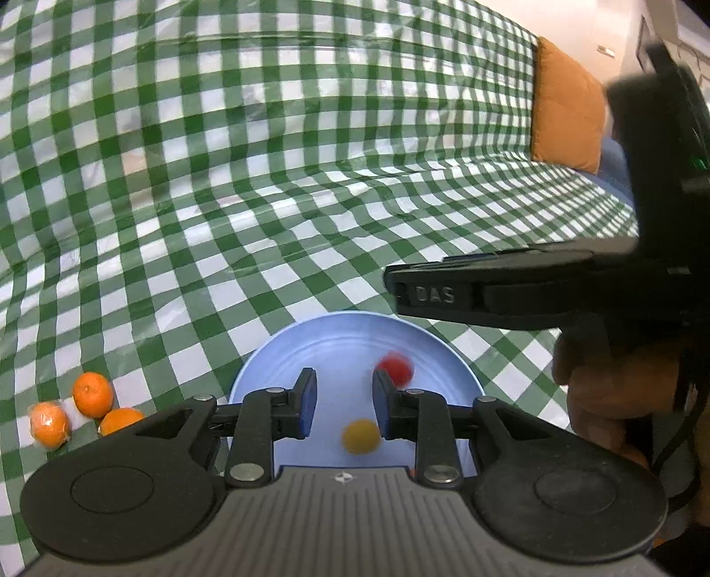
<question>How far away does the orange cushion @ column 566, row 104 sit from the point where this was shot?
Options: 2.855 m | 1.486 m | 0.403 m | 0.774 m</question>
<answer>0.774 m</answer>
<question>How far away does the pale blue plate @ column 311, row 346 sit from the point where this was shot?
Options: 1.176 m | 0.283 m | 0.577 m</question>
<answer>0.283 m</answer>
<question>How far away does the point at column 471, row 287 sit from the point where this was shot?
Options: 0.107 m | 0.152 m</question>
<answer>0.107 m</answer>
